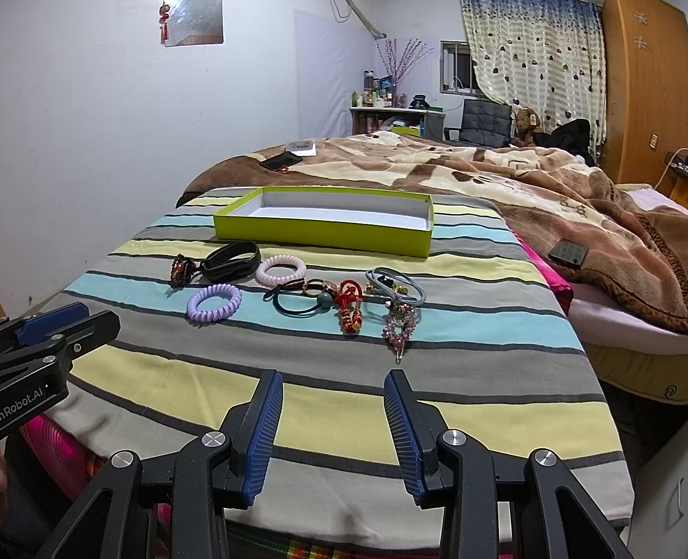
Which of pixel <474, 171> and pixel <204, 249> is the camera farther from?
pixel <474, 171>
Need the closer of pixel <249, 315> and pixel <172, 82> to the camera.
pixel <249, 315>
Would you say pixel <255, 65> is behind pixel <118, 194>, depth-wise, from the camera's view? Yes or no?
yes
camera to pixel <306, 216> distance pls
roughly 46.2 cm
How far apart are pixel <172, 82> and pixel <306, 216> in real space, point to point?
roughly 154.2 cm
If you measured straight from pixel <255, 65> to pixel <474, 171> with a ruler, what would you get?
roughly 156.3 cm
